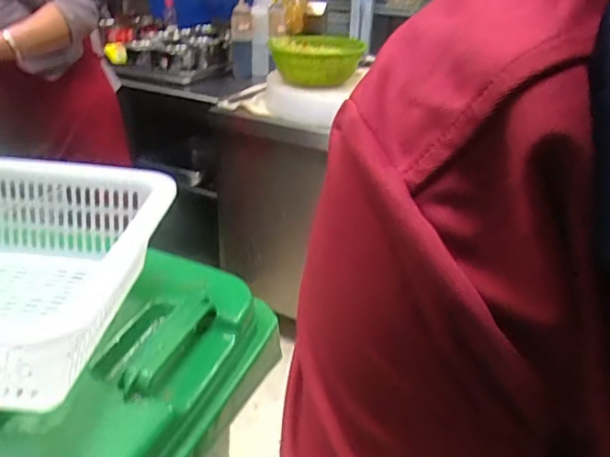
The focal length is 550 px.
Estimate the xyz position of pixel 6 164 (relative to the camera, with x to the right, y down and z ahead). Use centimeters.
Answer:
(-30.0, -6.4, 55.8)

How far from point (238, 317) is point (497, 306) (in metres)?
0.415

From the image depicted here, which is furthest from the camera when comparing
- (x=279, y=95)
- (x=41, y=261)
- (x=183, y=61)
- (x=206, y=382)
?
(x=183, y=61)

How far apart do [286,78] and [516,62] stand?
1403mm

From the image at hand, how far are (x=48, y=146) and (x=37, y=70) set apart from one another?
194 mm

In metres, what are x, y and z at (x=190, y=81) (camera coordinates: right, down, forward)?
(-0.365, -0.471, 1.769)

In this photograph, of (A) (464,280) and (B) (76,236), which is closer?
(A) (464,280)

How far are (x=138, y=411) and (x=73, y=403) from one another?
0.158 ft

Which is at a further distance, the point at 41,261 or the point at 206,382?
the point at 41,261

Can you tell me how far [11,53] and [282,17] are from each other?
1100 millimetres

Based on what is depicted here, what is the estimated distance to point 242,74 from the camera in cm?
190.6

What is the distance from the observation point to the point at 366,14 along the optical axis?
276.2 centimetres

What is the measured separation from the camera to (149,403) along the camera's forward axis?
17.44 inches

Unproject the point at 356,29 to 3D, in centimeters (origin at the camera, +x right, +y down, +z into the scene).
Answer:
(25.5, -97.8, 272.3)

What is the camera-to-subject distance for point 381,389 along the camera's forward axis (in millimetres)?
186

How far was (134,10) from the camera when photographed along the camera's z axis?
91.30 inches

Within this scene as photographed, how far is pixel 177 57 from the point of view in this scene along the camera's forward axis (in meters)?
1.738

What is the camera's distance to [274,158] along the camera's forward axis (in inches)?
62.58

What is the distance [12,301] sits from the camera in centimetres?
51.5

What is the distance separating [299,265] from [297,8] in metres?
1.002

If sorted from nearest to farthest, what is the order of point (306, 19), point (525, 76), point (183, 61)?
point (525, 76) → point (183, 61) → point (306, 19)

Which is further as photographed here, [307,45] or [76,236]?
[307,45]

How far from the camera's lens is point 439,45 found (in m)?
0.180
